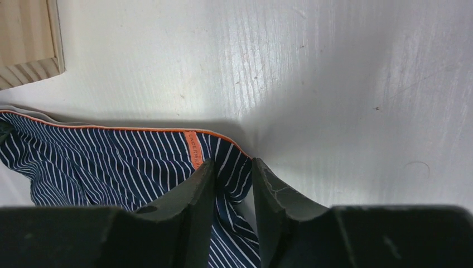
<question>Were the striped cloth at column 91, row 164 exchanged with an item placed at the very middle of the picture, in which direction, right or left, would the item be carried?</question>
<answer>Left.</answer>
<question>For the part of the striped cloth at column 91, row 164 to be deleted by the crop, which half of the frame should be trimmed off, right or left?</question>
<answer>Left.</answer>
